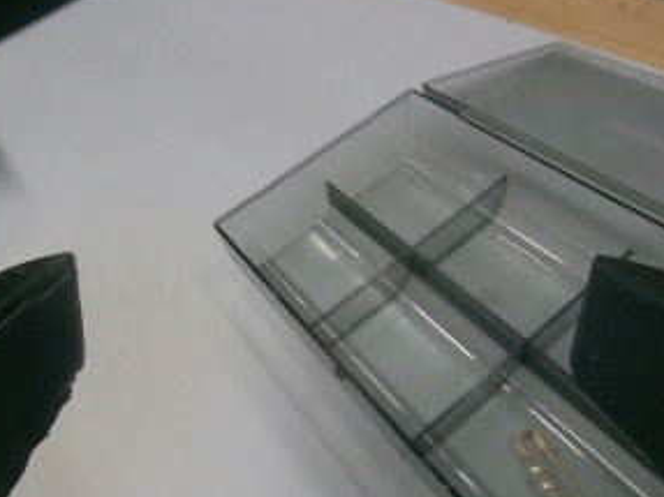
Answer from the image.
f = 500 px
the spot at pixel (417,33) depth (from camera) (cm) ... 36.3
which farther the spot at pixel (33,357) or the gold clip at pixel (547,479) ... gold clip at pixel (547,479)
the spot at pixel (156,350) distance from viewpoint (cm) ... 24.0
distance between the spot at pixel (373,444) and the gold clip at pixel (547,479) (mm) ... 61
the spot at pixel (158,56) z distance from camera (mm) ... 409
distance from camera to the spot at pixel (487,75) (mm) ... 324
